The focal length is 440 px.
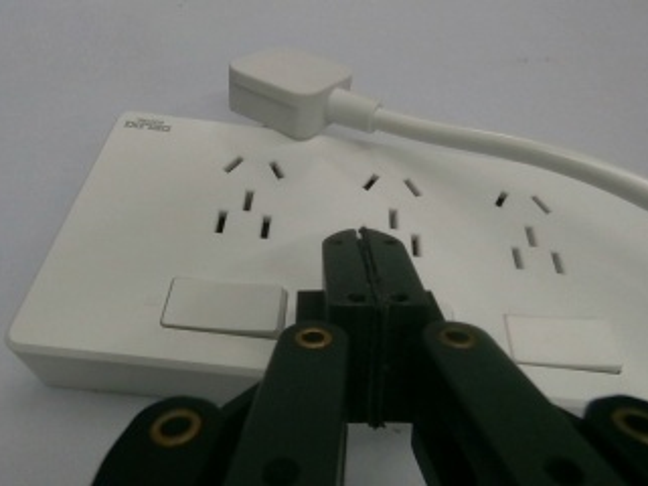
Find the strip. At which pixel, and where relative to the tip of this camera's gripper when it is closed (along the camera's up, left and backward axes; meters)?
[189,233], offset (0.010, 0.045, -0.008)

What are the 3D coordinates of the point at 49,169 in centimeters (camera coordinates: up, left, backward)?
(2.8, 10.2, -16.1)

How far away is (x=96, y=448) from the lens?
0.109 m

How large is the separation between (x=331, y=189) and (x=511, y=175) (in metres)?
0.065

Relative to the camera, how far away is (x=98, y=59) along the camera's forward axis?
203mm

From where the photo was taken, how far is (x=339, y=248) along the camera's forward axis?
0.314 ft

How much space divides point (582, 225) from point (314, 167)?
0.292ft

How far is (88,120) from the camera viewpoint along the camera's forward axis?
178mm

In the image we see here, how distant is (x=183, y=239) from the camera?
0.395 feet

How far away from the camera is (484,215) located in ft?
0.463

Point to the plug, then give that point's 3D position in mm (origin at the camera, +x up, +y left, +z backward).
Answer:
(288, 92), at (48, 11, -140)

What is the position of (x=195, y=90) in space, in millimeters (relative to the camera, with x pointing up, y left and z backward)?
(69, 58, -198)

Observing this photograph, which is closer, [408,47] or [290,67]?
[290,67]

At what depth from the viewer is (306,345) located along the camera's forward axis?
0.070 meters

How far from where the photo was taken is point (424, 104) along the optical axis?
21.3 cm

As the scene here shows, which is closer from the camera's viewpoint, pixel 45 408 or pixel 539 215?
pixel 45 408

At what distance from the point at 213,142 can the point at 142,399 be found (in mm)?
81

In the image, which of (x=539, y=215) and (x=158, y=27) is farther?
(x=158, y=27)
